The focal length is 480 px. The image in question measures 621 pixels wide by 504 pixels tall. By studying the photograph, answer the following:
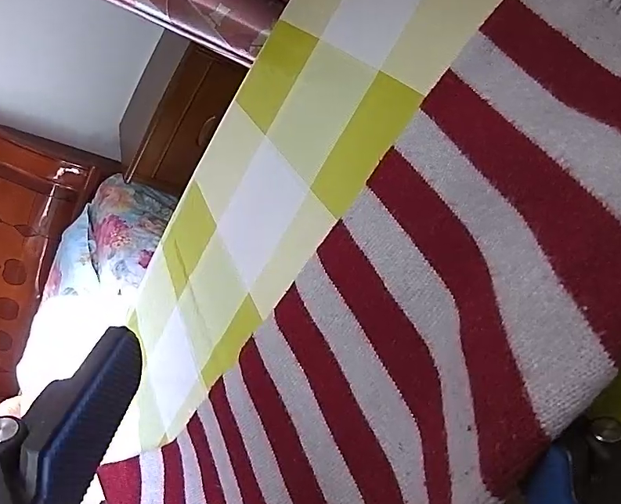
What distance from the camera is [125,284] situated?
1.100m

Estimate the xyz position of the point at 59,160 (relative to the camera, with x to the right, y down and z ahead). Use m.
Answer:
(-0.836, -0.286, 1.419)

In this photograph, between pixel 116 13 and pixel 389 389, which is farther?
pixel 116 13

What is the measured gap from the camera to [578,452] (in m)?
0.074

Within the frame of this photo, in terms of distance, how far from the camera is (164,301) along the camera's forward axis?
27.8cm

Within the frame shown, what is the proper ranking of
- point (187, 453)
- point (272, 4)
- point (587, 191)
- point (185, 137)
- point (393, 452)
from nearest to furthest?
point (587, 191) < point (393, 452) < point (187, 453) < point (272, 4) < point (185, 137)

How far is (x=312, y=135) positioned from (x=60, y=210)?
5.228 ft

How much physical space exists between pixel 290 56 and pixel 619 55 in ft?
0.535

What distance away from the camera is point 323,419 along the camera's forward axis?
0.148 metres

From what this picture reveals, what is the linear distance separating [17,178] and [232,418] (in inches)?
62.15

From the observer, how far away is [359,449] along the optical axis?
5.26 inches

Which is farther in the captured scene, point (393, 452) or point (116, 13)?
point (116, 13)

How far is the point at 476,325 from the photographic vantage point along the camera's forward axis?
0.354ft

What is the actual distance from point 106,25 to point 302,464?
5.011 feet

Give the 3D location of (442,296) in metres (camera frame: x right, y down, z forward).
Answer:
(0.034, 0.012, 0.122)

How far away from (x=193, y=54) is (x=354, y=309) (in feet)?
3.822

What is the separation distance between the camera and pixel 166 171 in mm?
1307

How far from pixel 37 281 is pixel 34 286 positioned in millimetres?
32

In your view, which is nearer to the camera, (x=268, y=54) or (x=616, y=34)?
(x=616, y=34)

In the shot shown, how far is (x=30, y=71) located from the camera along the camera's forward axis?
1.292 m

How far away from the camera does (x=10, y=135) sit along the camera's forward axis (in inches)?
52.21

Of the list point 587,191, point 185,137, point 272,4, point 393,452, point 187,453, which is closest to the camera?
point 587,191

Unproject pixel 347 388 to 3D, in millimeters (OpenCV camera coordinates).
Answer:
(11, 42, 143)
